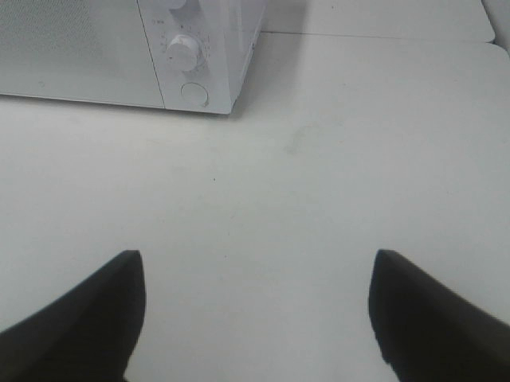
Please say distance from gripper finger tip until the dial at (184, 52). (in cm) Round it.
38

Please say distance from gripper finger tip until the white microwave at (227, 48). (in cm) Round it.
40

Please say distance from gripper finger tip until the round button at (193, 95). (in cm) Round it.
43

